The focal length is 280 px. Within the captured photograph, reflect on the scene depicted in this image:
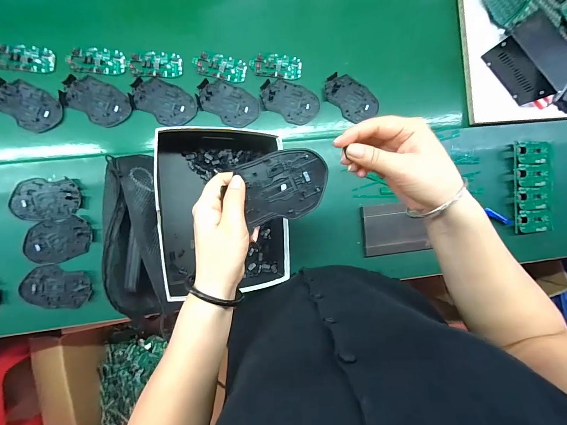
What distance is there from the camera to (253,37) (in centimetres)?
72.7

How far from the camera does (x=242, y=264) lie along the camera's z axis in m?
0.284

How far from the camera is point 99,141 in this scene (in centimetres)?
52.1

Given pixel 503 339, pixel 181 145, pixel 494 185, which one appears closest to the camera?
pixel 503 339

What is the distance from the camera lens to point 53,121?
0.512 metres

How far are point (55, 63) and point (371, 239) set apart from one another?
2.161 ft

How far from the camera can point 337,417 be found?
6.73 inches

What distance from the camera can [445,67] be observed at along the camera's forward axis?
1.936ft

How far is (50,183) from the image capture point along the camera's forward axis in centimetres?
50.8

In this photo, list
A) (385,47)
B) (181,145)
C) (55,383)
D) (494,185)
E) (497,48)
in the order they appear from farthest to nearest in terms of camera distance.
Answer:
(55,383) > (385,47) > (494,185) > (497,48) > (181,145)

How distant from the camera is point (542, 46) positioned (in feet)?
1.633

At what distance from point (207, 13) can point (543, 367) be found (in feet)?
2.804

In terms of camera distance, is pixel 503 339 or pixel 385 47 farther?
pixel 385 47

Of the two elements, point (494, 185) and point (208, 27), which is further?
point (208, 27)

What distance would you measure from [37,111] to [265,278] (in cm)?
49.8

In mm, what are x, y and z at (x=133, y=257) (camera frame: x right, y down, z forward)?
(-237, 71, 453)

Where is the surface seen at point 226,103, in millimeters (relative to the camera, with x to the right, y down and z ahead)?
(-108, -206, 543)

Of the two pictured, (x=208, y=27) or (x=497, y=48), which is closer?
(x=497, y=48)

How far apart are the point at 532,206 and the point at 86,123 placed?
87.8 centimetres

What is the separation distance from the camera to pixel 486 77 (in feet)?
1.859

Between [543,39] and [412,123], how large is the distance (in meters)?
0.483

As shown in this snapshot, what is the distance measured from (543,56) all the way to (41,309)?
1.002 m

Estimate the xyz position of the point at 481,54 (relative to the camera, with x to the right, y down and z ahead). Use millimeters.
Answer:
(399, -318, 563)
